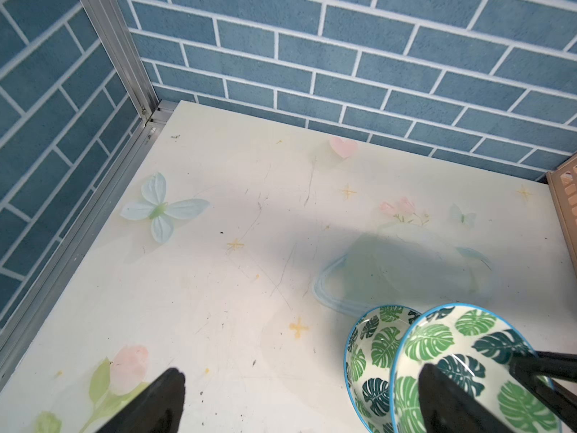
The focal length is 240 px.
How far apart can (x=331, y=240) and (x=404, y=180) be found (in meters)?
0.180

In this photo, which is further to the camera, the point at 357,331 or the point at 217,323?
the point at 217,323

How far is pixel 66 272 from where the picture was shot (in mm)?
329

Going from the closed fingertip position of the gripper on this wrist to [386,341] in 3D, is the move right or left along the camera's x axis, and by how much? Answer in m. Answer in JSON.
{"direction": "right", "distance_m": 0.088}

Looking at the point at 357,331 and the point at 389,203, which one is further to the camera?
the point at 389,203

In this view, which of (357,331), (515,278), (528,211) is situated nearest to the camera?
(357,331)

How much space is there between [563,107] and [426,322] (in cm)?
41.7

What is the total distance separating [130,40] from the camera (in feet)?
1.399

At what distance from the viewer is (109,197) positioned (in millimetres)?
390

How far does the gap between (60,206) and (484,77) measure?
64.8cm

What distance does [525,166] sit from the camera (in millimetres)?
439

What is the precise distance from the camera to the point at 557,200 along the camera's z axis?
406 millimetres

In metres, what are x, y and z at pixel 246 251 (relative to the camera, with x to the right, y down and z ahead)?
(-0.057, 0.045, 0.333)

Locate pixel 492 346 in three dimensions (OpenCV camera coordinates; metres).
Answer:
(0.166, 0.098, 0.183)

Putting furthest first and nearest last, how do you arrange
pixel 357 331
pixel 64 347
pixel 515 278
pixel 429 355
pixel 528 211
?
pixel 528 211 → pixel 515 278 → pixel 64 347 → pixel 357 331 → pixel 429 355

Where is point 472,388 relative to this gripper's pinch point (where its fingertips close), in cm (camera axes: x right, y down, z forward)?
(14.4, 7.6, 8.9)

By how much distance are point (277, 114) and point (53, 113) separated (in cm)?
32.1

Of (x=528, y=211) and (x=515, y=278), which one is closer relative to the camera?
(x=515, y=278)

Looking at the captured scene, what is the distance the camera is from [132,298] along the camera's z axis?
296 millimetres

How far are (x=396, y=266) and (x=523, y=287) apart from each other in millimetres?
197

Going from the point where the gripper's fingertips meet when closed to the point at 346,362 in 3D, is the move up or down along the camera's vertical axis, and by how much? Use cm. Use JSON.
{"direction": "down", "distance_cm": 7.5}

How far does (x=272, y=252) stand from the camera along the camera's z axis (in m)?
0.335

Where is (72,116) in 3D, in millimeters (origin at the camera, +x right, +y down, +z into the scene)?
(-311, -135, 375)

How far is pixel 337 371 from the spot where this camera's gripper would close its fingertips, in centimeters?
21.7

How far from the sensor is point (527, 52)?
31.7 centimetres

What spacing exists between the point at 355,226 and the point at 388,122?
20.3cm

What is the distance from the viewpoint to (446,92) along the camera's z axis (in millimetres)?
376
